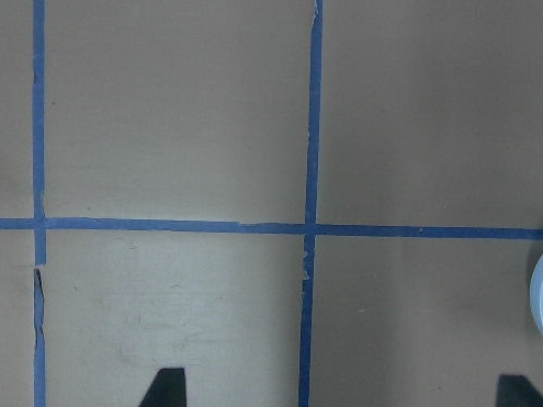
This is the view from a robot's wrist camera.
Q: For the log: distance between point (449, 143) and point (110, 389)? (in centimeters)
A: Best guess: 38.3 cm.
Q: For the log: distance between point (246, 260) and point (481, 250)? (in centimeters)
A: Best guess: 21.5 cm.
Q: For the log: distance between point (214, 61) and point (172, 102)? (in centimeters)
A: Best guess: 5.1 cm.
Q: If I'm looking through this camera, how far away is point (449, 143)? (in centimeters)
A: 45.7 cm.
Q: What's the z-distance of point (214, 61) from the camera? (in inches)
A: Maybe 17.8 in.
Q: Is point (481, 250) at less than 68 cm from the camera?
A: Yes
